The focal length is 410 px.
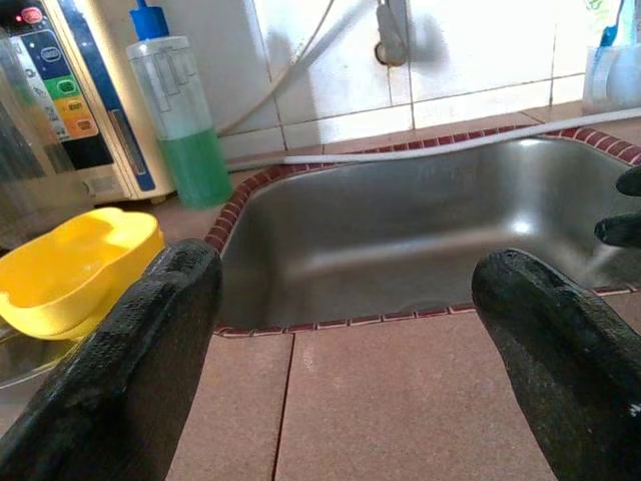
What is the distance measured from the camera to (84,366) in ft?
0.19

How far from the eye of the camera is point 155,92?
38.9 cm

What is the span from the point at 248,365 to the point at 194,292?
155 millimetres

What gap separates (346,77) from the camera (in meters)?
0.55

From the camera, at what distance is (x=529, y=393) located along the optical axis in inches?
3.10

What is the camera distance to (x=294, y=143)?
1.958 ft

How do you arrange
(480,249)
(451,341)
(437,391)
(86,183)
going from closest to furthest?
(437,391), (451,341), (86,183), (480,249)

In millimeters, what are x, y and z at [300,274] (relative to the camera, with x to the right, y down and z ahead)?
(-28, 47, 554)

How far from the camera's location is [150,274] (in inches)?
3.17

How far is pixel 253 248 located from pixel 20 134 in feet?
0.83

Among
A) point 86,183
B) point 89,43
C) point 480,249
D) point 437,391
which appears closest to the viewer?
point 437,391

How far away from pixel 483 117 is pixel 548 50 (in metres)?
0.11

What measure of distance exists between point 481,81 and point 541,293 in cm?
55.1

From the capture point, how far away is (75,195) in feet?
1.42

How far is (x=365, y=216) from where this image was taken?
1.807ft

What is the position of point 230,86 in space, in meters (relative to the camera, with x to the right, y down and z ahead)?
(-0.126, -0.212, 0.562)

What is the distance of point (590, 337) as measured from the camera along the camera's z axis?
2.57 inches

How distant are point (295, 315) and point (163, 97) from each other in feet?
0.93

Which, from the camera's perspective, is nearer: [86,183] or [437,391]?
[437,391]

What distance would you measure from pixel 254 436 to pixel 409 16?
1.706ft

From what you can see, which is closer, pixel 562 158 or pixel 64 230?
pixel 64 230

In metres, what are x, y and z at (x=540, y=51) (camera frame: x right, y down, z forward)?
(0.289, -0.247, 0.529)

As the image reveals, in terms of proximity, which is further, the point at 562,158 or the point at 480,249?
the point at 480,249
